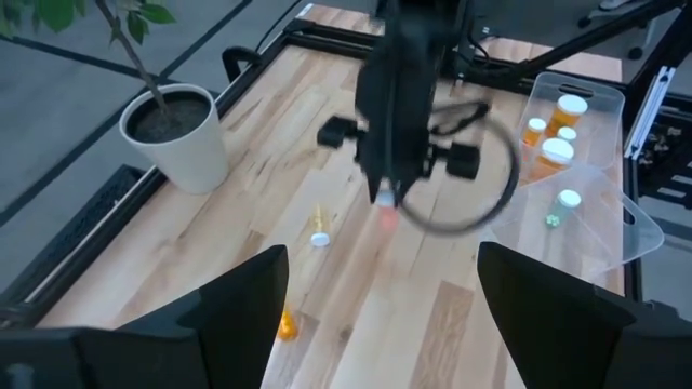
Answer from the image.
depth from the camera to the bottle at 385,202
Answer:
Approx. 46.4 cm.
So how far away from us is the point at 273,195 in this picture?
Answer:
Approx. 58.9 cm.
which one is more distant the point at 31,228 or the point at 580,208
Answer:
The point at 31,228.
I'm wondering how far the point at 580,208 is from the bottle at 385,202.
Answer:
Approx. 32.7 cm.
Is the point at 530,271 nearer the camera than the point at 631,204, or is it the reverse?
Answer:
The point at 530,271.
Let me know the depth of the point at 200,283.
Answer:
Approx. 50.3 cm.
